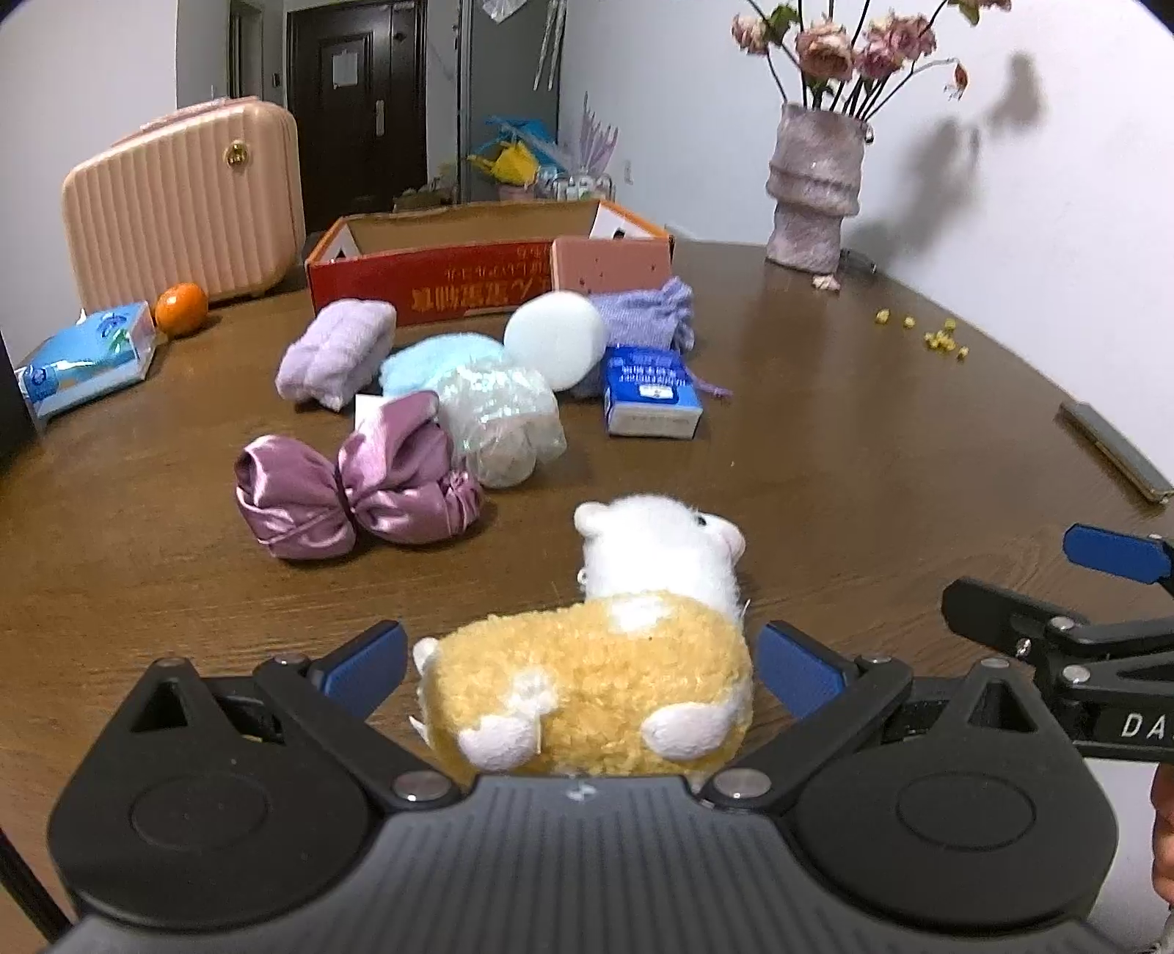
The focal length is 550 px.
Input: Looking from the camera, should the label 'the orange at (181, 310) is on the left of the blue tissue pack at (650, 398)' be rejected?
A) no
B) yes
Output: A
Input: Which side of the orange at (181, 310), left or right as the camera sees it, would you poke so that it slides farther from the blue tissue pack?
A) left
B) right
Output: B
